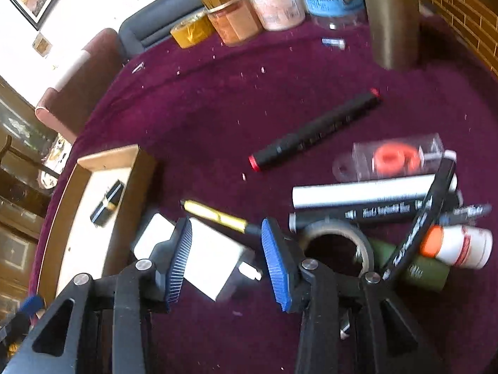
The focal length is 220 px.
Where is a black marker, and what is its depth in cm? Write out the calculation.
Position in the image: (314, 130)
Opposite edges: (310, 121), (321, 140)
Size in the image = √((321 − 310)² + (140 − 121)²) = 22 px
True size ≈ 2.0 cm
Distance from the camera = focal length × true size ÷ size in the image = 220 × 2.0 ÷ 22 = 20.0 cm
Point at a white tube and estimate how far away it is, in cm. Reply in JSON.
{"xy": [363, 194], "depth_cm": 13.1}
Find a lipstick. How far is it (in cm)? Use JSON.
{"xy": [107, 204], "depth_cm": 25.5}
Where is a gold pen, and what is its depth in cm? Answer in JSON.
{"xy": [215, 215], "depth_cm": 18.8}
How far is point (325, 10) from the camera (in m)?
0.247
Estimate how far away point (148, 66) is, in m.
0.519
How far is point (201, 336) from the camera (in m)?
0.141
